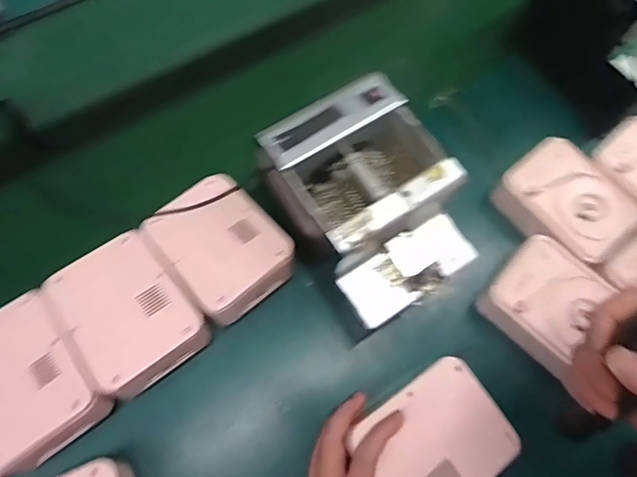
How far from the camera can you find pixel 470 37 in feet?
2.446

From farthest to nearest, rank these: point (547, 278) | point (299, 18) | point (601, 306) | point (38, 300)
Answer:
point (299, 18) > point (547, 278) > point (38, 300) > point (601, 306)

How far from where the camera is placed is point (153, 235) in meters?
0.436

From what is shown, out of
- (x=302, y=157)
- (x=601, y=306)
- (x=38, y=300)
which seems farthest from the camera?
(x=38, y=300)

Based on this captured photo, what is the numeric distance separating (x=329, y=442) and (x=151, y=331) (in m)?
0.183

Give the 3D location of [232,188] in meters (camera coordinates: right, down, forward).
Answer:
(-0.087, -0.050, 0.460)

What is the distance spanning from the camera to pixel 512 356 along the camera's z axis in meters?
0.488

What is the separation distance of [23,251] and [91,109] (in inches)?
10.62

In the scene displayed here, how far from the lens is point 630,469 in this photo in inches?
14.10

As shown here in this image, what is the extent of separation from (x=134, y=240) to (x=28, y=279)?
0.985ft

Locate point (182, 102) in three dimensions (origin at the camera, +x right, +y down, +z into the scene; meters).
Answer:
(-0.256, -0.257, 0.857)

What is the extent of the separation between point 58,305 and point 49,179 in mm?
374

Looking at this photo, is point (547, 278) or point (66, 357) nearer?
point (66, 357)

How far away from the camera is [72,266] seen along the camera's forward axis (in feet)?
1.367

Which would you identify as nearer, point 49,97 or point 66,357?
point 66,357

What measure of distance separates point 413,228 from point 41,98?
625 mm

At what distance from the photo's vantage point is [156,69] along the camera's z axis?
2.671ft

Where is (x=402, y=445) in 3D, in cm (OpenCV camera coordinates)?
(7.0, 17.2, 37.7)

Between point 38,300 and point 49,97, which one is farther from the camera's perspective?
point 49,97

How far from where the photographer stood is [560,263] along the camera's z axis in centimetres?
45.4

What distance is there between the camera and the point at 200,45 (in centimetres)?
83.3

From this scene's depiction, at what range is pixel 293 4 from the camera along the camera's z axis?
82.4cm

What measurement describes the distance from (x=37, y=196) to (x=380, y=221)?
0.568m
